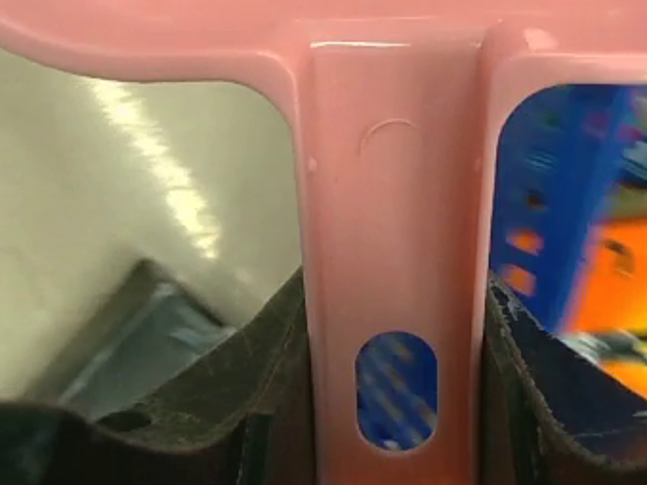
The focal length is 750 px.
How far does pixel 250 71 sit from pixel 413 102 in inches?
0.82

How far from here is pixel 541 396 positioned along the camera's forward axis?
3.38 inches

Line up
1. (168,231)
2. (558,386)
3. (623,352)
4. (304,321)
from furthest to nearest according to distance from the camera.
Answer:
(168,231) → (623,352) → (304,321) → (558,386)

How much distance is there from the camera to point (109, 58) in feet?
0.303

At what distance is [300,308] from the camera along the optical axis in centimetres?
11.2

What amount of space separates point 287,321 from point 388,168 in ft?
0.087

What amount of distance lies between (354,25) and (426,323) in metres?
0.042

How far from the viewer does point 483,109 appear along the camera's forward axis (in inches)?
3.63

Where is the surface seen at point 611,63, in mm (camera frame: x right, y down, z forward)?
(35, -22, 87)

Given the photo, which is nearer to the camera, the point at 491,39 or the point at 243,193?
the point at 491,39

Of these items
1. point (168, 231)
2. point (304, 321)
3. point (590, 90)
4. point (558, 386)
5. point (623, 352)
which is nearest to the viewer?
point (558, 386)

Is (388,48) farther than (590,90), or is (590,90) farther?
(590,90)

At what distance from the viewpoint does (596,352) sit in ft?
1.068

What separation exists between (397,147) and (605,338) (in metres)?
0.260

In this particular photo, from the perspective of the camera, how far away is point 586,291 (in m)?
0.322

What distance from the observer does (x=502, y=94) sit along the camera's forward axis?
9.0 cm

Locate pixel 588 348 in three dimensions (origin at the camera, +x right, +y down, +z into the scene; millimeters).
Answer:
(118, 47, 326)

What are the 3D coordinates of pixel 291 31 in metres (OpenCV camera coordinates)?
(-0.004, -0.027, 0.096)

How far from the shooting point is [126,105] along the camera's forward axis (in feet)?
1.290

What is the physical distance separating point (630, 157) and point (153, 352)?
0.804 feet

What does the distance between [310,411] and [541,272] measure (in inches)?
7.92

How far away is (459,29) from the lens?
0.307ft

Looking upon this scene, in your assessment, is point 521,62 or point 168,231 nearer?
point 521,62
